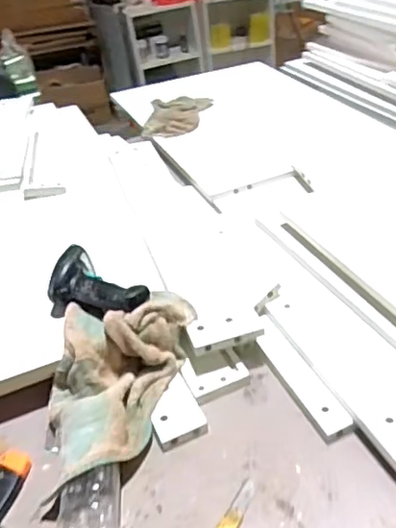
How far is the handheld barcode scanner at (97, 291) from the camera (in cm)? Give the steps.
Edges: (47, 291), (149, 291)
True size ≈ 14.5 cm
Size in pixels = 149 − 47 = 102 px
Focal length ≈ 560 px
Depth = focal length × true size / size in pixels = 560 × 14.5 / 102 = 79.6 cm
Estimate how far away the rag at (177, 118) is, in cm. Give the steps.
Edges: (141, 135), (212, 100)
True size ≈ 20.7 cm
Size in pixels = √((212 − 141)² + (135 − 100)²) = 79 px
Depth = focal length × true size / size in pixels = 560 × 20.7 / 79 = 146.7 cm
